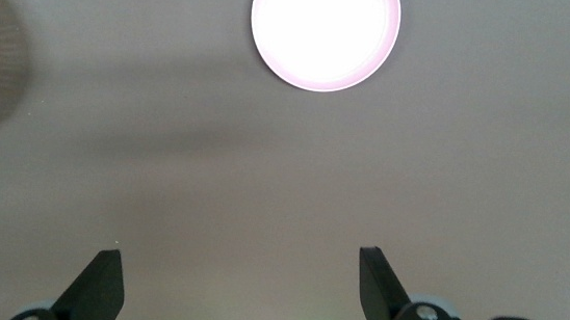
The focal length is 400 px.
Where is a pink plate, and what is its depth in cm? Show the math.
Position in the image: (326, 10)
Edge pixels: (252, 15), (399, 15)
Size in the image = 399 - 252 = 147 px
Real size ≈ 19.7 cm
Depth = focal length * real size / size in the image = 400 * 19.7 / 147 = 53.6 cm
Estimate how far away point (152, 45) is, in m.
0.562
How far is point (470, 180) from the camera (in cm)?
61.3
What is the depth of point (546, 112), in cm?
58.7
